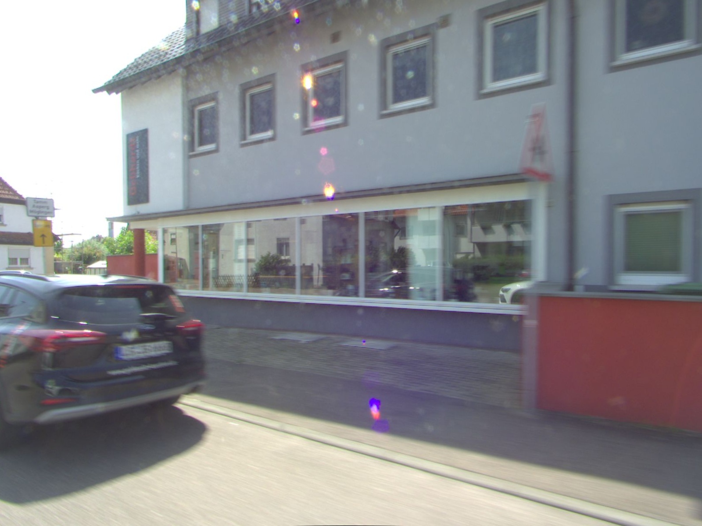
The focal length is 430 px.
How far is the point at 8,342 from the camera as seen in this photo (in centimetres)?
356

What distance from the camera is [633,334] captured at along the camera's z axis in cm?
403

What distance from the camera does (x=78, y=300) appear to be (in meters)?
3.66

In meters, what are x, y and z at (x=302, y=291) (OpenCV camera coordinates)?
(-1.09, 0.62, 9.50)

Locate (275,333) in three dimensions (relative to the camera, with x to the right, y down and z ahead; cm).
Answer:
(-167, 150, 944)

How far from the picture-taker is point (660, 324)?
3.93m

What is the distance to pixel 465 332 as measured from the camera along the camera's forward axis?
7.64 metres

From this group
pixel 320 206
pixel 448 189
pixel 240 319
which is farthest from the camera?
pixel 240 319

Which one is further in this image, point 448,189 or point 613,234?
point 448,189

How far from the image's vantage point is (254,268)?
35.2 feet

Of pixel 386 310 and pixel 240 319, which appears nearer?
pixel 386 310

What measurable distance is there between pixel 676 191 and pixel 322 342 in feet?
19.8

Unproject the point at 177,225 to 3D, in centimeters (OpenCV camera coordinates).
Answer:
(-475, -99, 1171)

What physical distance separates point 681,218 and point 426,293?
3.93m

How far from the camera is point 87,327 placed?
3.53 metres

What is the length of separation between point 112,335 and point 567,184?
6.52 metres

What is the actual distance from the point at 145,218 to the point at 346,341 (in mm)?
7364

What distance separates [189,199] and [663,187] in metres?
10.4

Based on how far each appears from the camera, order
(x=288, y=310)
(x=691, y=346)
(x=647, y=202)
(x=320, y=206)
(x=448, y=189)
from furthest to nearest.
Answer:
(x=288, y=310) → (x=320, y=206) → (x=448, y=189) → (x=647, y=202) → (x=691, y=346)

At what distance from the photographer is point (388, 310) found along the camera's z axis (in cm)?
845

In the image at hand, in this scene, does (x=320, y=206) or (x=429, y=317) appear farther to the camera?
(x=320, y=206)

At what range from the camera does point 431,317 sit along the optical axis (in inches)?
314

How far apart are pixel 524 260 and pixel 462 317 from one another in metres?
3.22
